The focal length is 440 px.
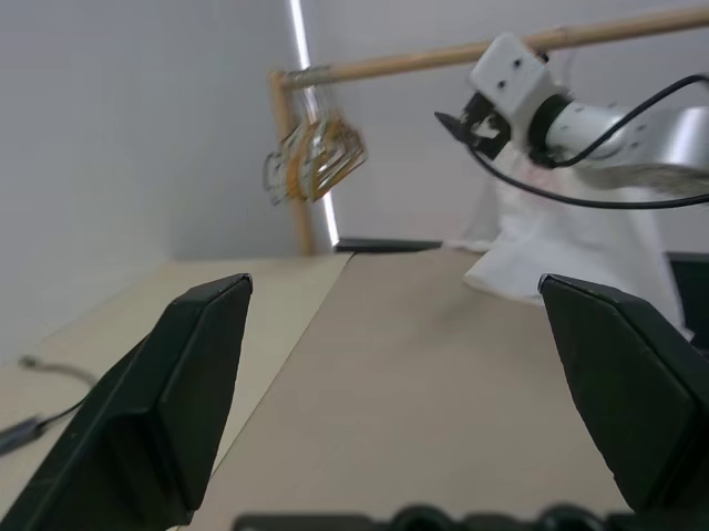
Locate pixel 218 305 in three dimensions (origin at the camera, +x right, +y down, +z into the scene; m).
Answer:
(-0.025, 0.007, 0.081)

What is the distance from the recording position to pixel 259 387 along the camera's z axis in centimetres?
44.4

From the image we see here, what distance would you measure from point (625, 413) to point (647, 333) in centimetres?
1.5

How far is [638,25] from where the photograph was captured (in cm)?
59.5

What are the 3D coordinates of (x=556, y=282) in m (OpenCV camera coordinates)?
(0.047, 0.004, 0.099)

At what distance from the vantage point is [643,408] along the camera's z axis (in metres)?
0.069

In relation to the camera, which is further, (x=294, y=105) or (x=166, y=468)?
(x=294, y=105)

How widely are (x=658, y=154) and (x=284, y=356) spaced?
15.43 inches

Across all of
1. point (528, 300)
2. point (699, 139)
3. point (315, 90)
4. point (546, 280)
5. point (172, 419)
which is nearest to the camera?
point (172, 419)

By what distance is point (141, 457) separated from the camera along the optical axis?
63 mm

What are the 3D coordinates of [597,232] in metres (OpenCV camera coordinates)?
(0.324, -0.045, 0.571)

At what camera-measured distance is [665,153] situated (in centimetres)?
29.1

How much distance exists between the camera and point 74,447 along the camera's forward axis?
5.7 centimetres

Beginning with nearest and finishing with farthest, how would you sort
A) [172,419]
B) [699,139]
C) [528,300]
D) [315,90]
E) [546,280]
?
[172,419], [546,280], [699,139], [528,300], [315,90]

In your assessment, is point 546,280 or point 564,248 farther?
point 564,248

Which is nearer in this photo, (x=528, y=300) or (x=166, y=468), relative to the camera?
(x=166, y=468)

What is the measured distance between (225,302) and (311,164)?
0.607 metres

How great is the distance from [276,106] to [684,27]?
0.592 meters

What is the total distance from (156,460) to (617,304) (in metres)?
0.081

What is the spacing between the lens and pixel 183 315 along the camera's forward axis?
7.5 cm

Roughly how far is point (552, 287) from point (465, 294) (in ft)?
1.574

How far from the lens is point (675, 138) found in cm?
28.9

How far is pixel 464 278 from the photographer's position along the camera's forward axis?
0.608 metres
